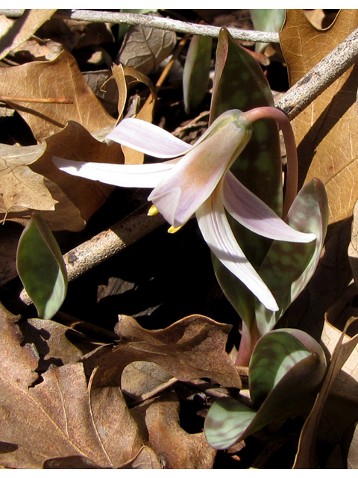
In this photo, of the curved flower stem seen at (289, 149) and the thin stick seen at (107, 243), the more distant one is the thin stick.
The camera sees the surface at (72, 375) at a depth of 0.216 m.
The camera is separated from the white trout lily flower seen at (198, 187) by 0.183 m.
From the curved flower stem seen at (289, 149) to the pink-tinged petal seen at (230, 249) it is 0.036 m.
